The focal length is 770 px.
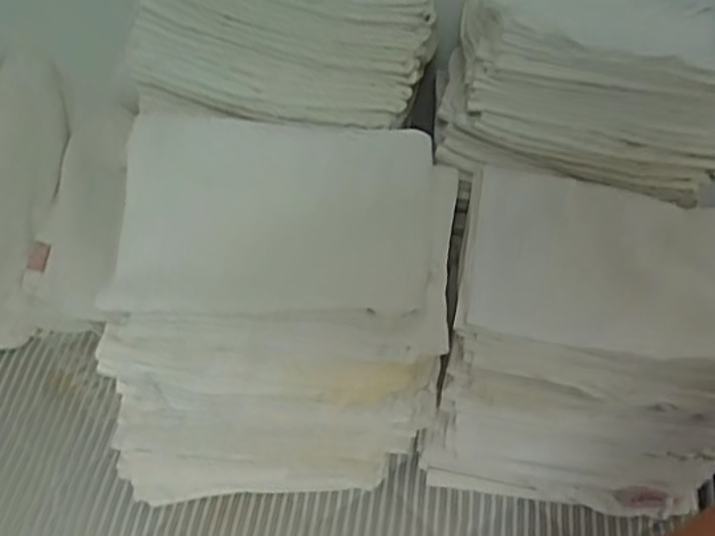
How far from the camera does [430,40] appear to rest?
65.4 cm

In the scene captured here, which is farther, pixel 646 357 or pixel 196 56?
pixel 196 56

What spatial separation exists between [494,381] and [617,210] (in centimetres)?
19.1

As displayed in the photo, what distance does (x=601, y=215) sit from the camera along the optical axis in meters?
0.682

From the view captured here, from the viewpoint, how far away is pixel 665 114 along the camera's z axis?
67.3 centimetres

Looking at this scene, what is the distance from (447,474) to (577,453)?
0.140m

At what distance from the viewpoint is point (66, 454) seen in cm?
85.2

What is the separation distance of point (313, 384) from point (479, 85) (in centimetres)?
30.6

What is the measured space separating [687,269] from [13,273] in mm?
706

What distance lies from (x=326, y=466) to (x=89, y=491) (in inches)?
10.26

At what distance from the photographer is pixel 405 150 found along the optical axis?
65.5cm

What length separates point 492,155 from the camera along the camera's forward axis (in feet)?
2.431

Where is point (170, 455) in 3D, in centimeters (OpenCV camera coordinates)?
(-19.2, 19.2, 79.3)

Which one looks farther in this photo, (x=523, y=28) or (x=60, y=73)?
(x=60, y=73)

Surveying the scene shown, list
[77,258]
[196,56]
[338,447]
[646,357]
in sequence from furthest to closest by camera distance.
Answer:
[77,258] → [338,447] → [196,56] → [646,357]

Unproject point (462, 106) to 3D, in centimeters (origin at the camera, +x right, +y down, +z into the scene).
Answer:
(9.8, -15.0, 71.2)

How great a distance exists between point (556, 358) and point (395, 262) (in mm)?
156

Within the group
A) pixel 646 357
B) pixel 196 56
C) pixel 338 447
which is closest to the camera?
pixel 646 357

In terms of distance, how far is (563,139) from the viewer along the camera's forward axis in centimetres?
72.4

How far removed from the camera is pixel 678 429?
27.82 inches

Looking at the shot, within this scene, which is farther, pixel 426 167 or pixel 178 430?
pixel 178 430

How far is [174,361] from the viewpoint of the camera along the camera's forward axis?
637 millimetres

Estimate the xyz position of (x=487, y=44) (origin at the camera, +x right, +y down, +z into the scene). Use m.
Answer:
(0.112, -0.192, 0.655)
